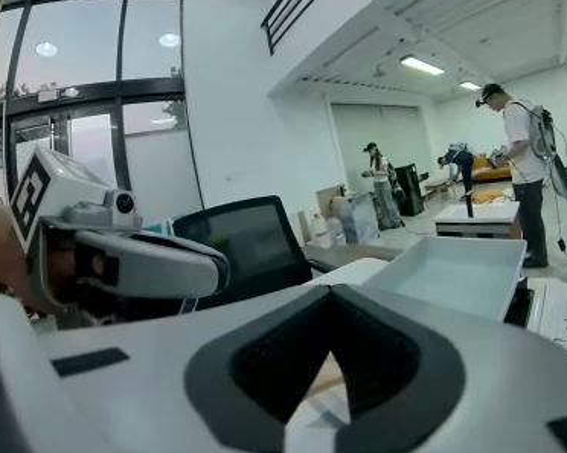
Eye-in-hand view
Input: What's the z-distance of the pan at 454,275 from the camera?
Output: The depth is 264 millimeters.
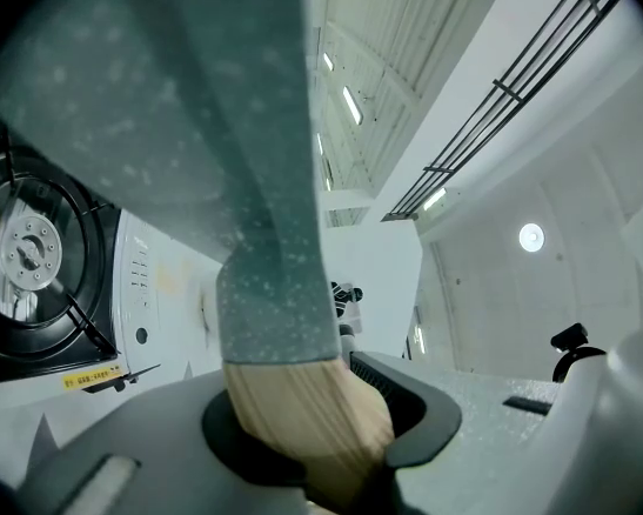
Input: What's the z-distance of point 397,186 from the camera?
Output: The depth is 2370 millimeters.
